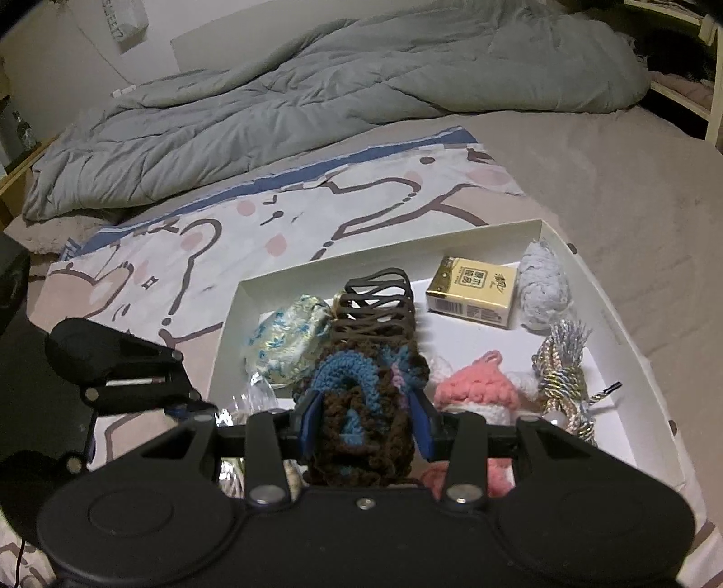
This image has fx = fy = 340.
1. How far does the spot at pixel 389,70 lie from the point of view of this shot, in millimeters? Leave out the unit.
603
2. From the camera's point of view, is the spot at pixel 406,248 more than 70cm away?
no
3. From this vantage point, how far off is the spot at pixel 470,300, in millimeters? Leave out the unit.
276
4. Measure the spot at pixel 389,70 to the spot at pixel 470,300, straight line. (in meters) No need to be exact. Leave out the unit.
0.62
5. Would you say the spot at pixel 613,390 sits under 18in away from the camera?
yes
